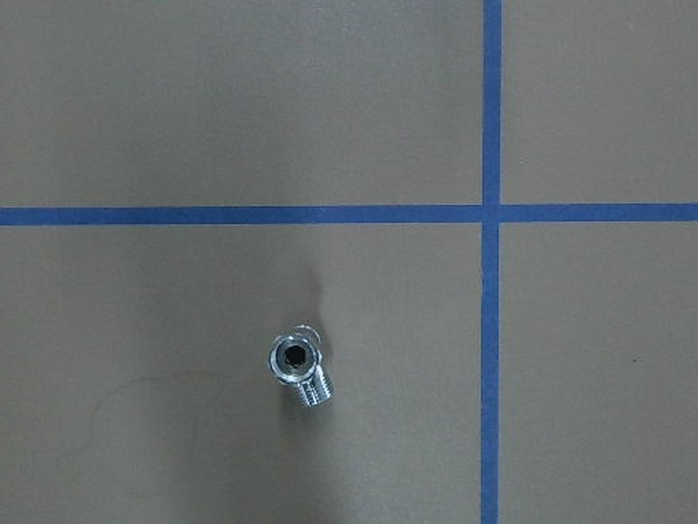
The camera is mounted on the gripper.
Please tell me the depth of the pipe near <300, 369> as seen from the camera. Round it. 12 in.
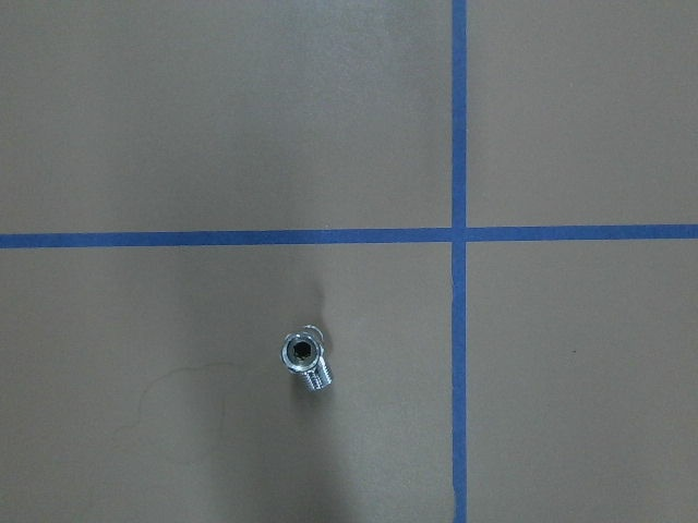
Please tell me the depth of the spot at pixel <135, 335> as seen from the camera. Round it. 14 in.
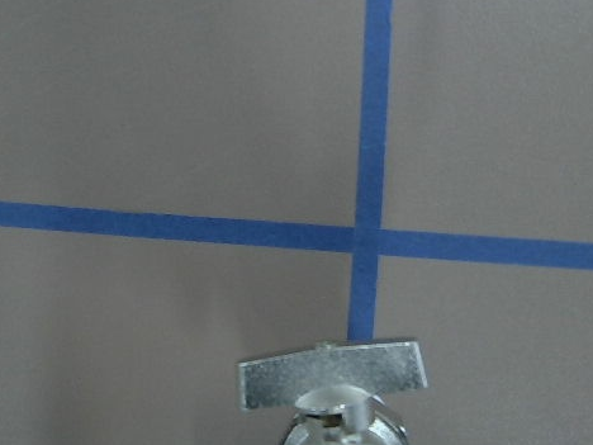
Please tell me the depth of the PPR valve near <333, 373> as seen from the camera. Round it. 7 in.
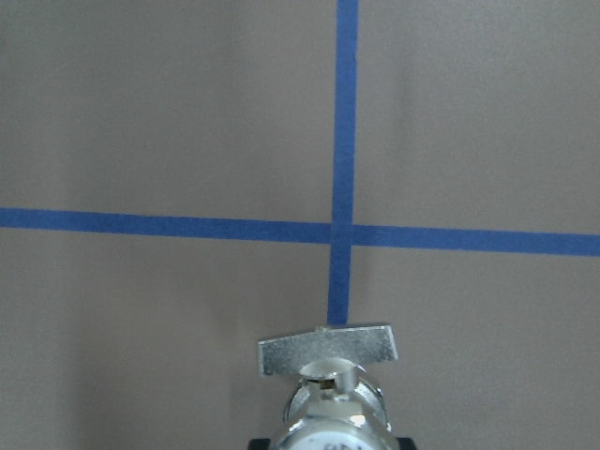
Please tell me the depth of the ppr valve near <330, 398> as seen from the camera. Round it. 6 in.
